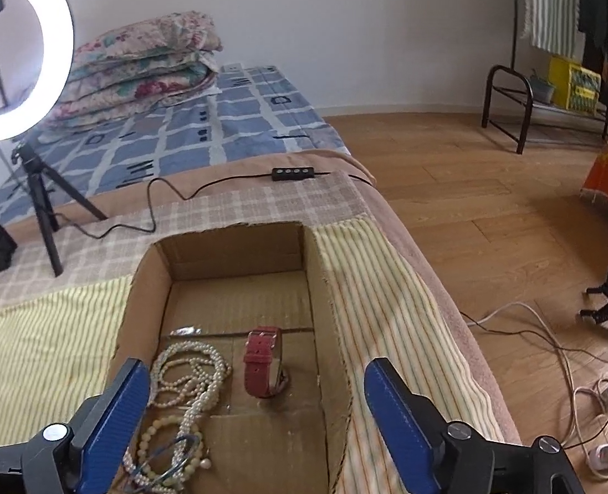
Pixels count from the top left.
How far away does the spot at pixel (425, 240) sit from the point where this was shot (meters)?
From where the picture was taken, the spot at pixel (425, 240) is about 0.926 m away.
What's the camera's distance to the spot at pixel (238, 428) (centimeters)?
The spot at pixel (238, 428) sits 24.1 cm from the camera.
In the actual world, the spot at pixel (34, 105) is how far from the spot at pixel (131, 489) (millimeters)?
Straight-line distance, the spot at pixel (34, 105) to the spot at pixel (131, 489): 438 mm.
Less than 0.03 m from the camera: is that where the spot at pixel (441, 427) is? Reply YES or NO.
NO
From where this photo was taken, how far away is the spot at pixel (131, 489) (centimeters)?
The spot at pixel (131, 489) is at a depth of 18.3 cm.
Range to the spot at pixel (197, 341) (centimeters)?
In this image, the depth of the spot at pixel (197, 341) is roughly 31.0 cm.
